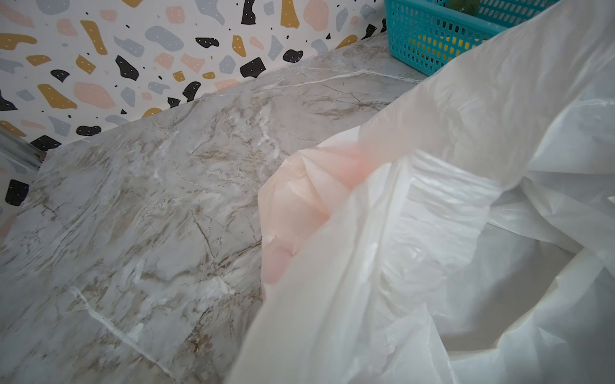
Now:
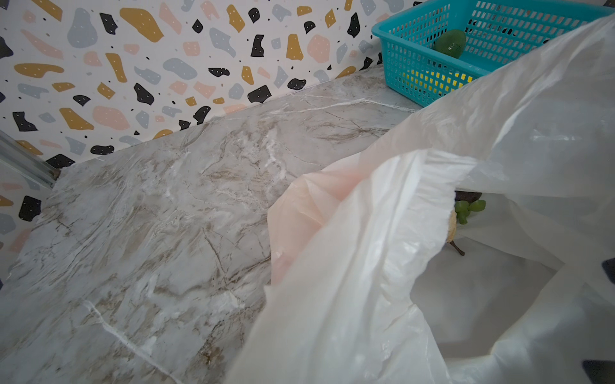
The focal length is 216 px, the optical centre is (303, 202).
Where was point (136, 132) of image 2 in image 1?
[123, 111]
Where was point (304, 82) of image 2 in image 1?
[300, 53]
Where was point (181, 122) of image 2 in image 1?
[170, 99]
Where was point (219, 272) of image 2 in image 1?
[208, 256]
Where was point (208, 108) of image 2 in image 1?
[197, 84]
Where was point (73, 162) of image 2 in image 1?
[59, 144]
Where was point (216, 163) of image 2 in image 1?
[206, 143]
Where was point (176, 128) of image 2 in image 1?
[165, 106]
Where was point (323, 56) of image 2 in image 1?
[321, 23]
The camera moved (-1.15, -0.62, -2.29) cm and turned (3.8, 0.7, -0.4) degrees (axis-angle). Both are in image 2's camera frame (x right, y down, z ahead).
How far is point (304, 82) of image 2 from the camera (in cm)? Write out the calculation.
In image 1: (300, 53)
Lens distortion: small, but non-square pixels can throw off triangulation
Depth ≈ 56.1 cm
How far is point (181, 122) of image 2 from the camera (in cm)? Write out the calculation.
In image 1: (170, 99)
Lens distortion: small, but non-square pixels can throw off triangulation
Depth ≈ 53.4 cm
